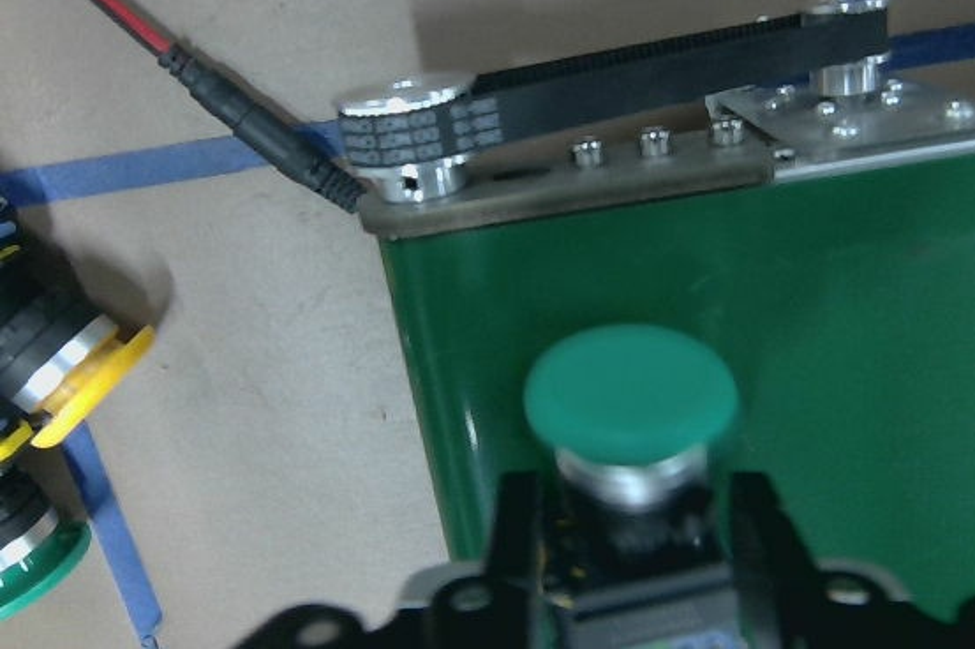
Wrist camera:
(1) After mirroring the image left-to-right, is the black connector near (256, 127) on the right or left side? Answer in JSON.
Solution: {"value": "right"}
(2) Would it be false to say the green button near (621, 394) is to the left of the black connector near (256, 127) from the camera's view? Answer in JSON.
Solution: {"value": "yes"}
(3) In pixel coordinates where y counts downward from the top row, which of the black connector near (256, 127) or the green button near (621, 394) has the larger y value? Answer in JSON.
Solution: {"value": "the green button"}
